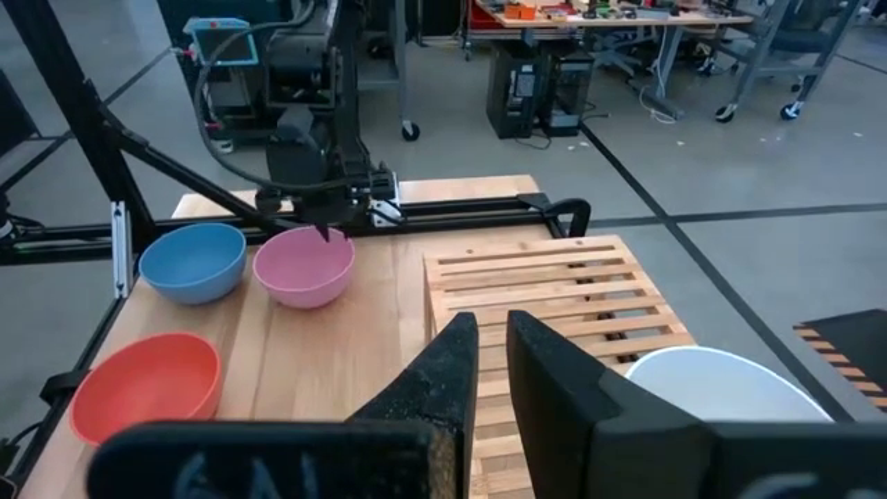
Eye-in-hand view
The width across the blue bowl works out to 154 millimeters.
